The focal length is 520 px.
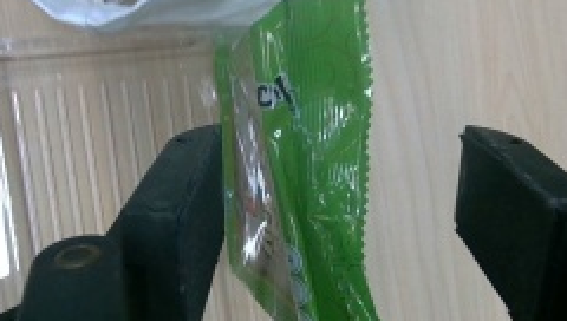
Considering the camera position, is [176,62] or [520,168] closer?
[520,168]

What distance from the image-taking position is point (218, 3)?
0.618ft

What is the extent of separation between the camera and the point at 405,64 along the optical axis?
296mm

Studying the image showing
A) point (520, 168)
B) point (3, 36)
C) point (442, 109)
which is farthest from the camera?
point (442, 109)

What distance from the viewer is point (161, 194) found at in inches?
2.98

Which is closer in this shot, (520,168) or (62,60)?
(520,168)

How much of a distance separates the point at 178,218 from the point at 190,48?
0.21 m

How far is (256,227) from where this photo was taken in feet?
0.54

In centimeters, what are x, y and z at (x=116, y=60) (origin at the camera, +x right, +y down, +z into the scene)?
(-8.4, -5.1, 26.0)

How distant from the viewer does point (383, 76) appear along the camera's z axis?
0.963 ft

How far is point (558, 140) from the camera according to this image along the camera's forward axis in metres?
0.32

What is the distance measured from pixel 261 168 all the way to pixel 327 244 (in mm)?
28

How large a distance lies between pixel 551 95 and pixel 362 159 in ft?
0.78

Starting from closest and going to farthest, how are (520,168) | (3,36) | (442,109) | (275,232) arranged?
(520,168) → (275,232) → (3,36) → (442,109)

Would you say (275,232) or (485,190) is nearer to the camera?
(485,190)

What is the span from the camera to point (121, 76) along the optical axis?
0.26m

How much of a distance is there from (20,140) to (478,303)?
27.7cm

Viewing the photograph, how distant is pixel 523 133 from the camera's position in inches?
12.53

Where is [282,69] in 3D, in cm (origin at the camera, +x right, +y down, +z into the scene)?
(0.0, -2.5, 13.8)

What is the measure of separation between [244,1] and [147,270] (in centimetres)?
14.1

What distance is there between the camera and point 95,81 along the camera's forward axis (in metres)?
0.26

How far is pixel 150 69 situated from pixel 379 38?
12.9 centimetres

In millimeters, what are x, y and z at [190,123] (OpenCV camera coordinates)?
(-49, -20, 271)
